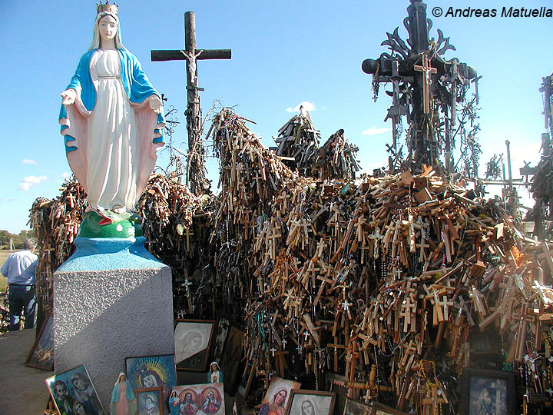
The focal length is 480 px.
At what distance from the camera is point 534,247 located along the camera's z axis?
3740 millimetres

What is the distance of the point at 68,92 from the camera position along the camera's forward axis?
4.69m

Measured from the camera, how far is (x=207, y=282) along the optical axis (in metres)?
6.31

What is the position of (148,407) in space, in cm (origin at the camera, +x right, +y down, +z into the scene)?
(-113, 177, 424)

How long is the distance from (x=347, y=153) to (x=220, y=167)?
1.97 metres

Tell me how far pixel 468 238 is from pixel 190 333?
359cm

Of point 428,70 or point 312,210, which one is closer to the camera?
point 312,210

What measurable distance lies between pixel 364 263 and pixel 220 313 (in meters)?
2.67

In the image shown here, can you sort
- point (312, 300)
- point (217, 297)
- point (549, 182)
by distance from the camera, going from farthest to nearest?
point (549, 182) → point (217, 297) → point (312, 300)

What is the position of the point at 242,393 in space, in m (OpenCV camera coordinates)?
(-0.38, 2.04, 5.28)

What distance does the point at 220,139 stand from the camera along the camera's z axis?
5660mm

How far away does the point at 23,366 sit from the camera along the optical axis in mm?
6496

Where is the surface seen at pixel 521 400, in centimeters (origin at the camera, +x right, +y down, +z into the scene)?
(181, 142, 355)

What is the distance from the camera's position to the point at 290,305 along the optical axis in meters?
4.62

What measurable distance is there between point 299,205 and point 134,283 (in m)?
1.79

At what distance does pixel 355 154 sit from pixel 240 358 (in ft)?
10.5

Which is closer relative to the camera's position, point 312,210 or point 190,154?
point 312,210

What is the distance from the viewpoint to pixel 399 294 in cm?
384

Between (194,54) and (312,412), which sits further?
(194,54)

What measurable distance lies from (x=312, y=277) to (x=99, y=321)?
206 cm

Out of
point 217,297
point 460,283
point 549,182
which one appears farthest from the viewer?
point 549,182

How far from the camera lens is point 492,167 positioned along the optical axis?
1067cm

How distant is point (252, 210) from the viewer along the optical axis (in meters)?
5.56
